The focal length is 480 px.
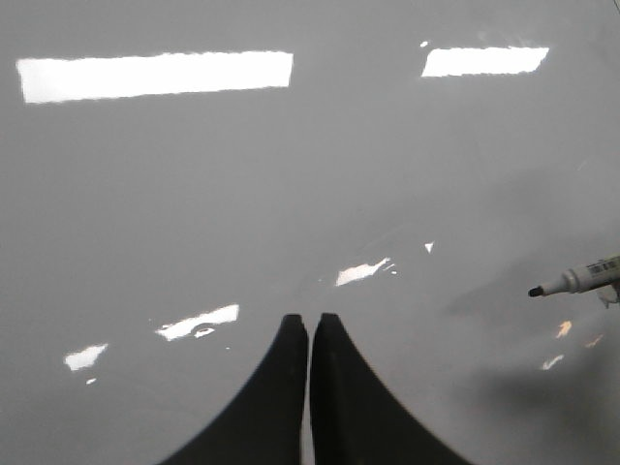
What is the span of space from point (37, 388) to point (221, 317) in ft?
0.276

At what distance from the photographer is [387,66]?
1.171ft

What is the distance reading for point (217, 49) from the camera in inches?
11.56

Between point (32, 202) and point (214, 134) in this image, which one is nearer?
point (32, 202)

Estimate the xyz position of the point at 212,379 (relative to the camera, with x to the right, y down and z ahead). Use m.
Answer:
(-0.048, 0.082, 0.237)

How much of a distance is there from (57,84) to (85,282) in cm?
10.2

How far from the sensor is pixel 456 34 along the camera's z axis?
0.405 metres

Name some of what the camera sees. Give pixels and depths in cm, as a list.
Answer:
- marker (581, 281): 25.1 cm

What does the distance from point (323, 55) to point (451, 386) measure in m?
0.232

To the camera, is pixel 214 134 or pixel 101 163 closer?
pixel 101 163

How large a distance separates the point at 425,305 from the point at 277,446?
0.255 m

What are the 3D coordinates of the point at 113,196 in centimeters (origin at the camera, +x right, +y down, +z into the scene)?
(-9.8, -0.8, 23.8)

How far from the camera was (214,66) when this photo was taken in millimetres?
289

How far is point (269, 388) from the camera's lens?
0.261 ft

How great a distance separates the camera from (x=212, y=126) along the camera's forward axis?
0.276 meters

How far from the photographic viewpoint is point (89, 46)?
10.12 inches

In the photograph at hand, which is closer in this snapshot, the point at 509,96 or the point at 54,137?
the point at 54,137

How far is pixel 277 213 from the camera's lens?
0.908ft
